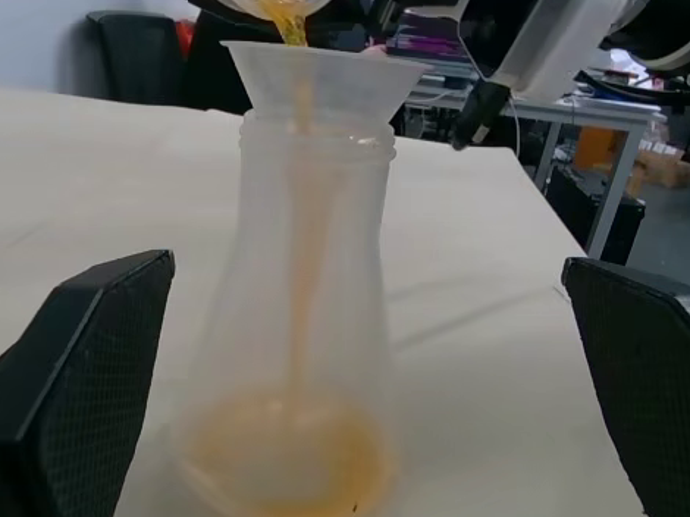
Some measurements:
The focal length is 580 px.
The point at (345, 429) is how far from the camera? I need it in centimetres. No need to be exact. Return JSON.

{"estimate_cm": 25}

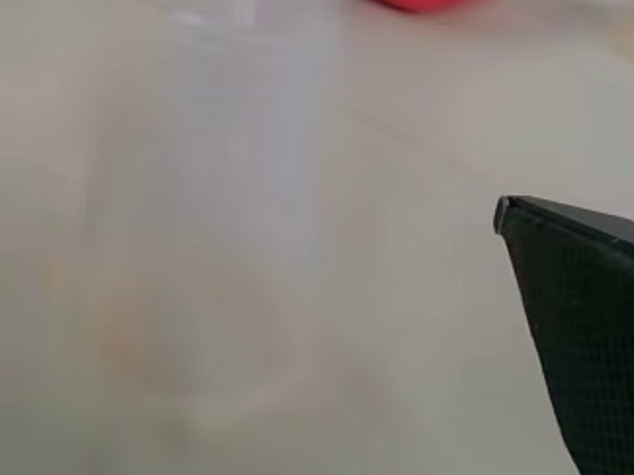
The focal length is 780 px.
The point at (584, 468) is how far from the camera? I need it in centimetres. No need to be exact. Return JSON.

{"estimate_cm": 9}

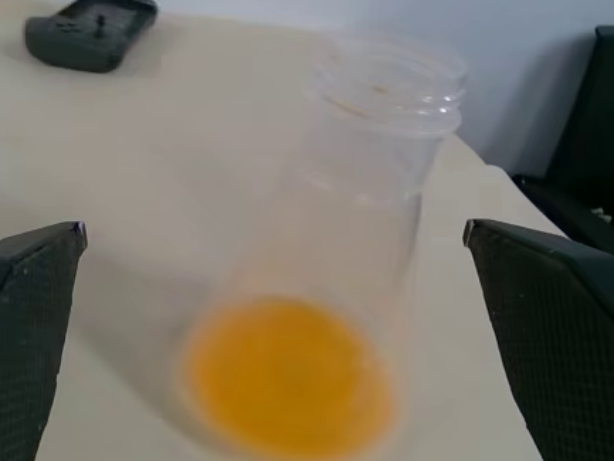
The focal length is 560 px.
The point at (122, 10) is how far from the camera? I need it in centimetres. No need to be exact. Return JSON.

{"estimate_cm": 65}

